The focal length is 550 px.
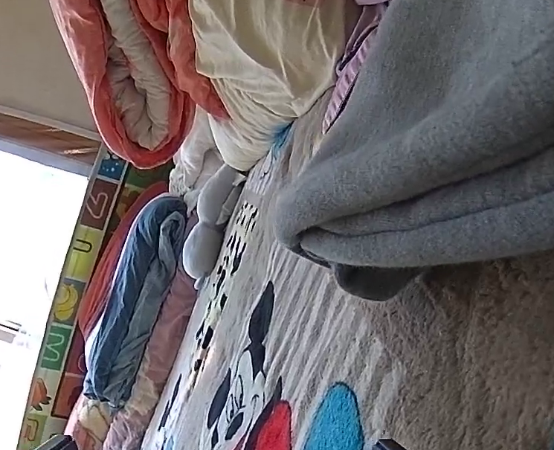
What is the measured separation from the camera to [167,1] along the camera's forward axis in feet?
2.246

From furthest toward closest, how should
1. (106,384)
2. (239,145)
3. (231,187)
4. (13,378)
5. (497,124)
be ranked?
(13,378) > (106,384) > (231,187) > (239,145) > (497,124)

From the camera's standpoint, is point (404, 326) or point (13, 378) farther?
point (13, 378)

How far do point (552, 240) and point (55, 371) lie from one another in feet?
6.392

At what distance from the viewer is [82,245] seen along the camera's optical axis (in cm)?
175.7

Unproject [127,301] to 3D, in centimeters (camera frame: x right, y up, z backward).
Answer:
(-37.9, -19.0, -136.6)

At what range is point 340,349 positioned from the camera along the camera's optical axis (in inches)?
9.92

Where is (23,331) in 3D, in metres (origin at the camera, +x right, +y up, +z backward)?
(-0.945, -0.378, -1.893)

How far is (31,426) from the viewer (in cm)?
178.9

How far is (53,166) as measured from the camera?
1.862 meters

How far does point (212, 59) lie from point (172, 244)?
76.7cm

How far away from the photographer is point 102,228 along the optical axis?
1.759 m

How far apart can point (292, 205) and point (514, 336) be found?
7.9 cm

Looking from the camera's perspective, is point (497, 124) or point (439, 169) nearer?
point (497, 124)

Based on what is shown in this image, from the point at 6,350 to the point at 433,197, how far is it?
2.115 meters

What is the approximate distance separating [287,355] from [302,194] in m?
0.203

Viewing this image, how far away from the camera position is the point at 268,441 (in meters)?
0.316

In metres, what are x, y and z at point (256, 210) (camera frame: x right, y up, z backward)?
(-0.025, 0.019, -0.704)

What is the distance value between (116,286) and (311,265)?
1157 millimetres

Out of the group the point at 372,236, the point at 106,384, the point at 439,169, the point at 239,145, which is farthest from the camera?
the point at 106,384

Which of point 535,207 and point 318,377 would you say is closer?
point 535,207

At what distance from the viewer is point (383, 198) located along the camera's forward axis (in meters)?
0.132

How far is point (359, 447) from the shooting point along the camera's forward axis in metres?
0.192
